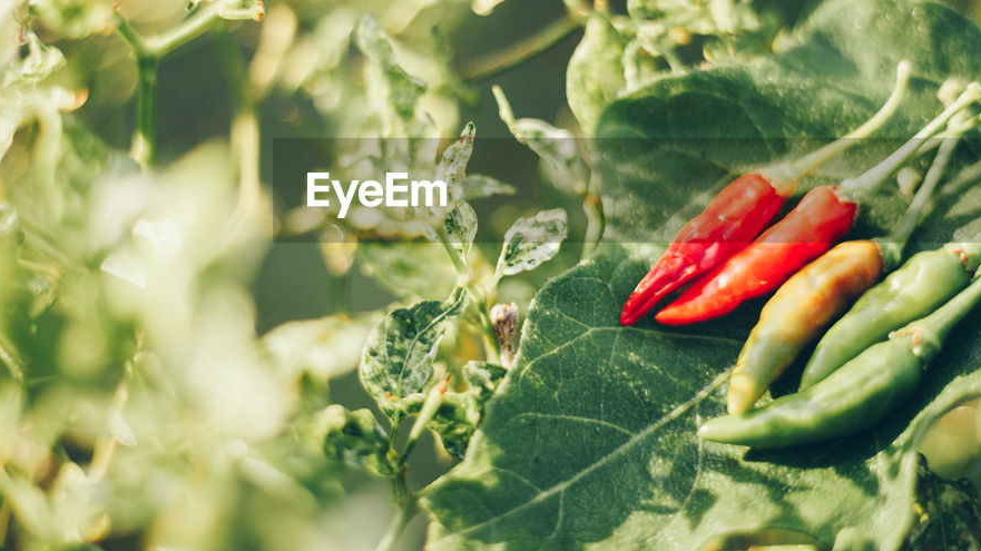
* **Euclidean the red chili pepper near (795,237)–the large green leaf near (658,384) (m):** 0.033
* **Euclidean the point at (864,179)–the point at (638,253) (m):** 0.040
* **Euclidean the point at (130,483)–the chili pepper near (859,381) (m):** 0.126
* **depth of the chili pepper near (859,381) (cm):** 14.8
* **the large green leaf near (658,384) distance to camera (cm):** 16.1
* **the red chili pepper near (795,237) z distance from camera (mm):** 165
